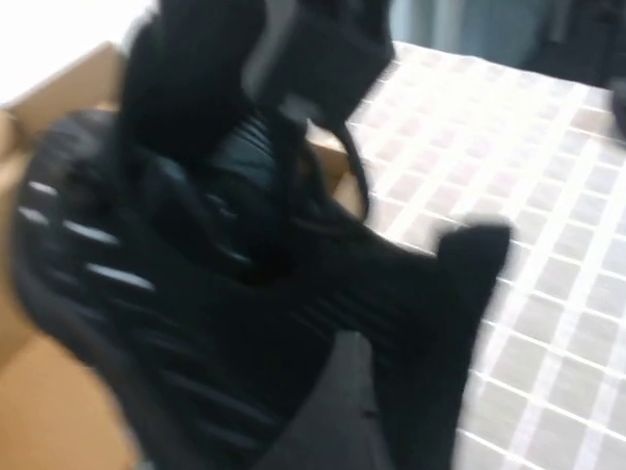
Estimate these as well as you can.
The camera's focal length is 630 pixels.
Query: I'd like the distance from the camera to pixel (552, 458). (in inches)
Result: I'd estimate 15.7in.
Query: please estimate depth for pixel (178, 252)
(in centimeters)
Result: The camera is 18.5cm from pixel (178, 252).
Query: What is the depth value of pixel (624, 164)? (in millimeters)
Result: The depth is 610mm.
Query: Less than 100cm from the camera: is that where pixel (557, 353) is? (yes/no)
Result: yes
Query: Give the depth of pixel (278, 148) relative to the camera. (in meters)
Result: That's 0.194m.
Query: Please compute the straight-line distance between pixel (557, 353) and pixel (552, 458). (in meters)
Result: Around 0.084m.
